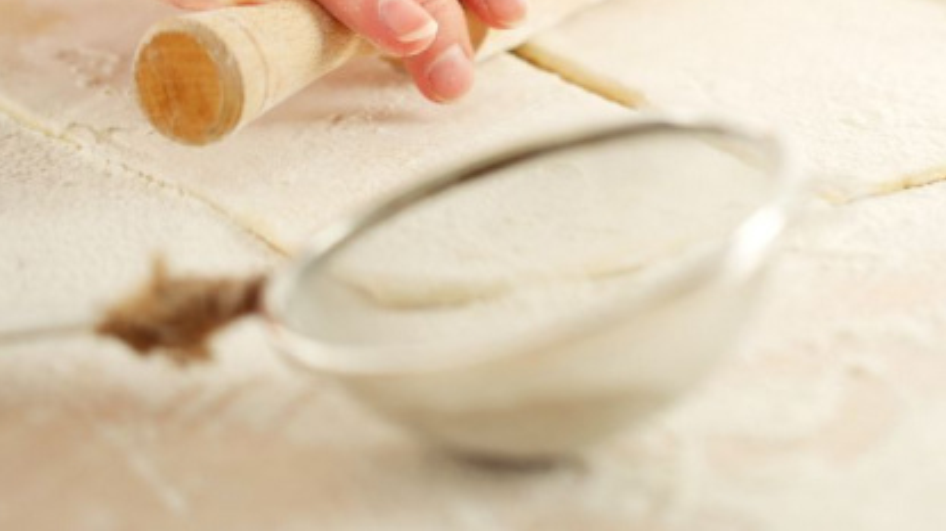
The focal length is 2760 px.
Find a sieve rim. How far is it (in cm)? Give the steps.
Position in the image: (575, 322)
Edges: (270, 327), (798, 185)
Size in pixels = √((798 - 270)² + (327 - 185)²) = 547 px
True size ≈ 10.5 cm
Depth = focal length · true size / size in pixels = 2760 · 10.5 / 547 = 53.0 cm
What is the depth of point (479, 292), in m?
0.580
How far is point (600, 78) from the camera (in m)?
0.681
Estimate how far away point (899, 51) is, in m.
0.694
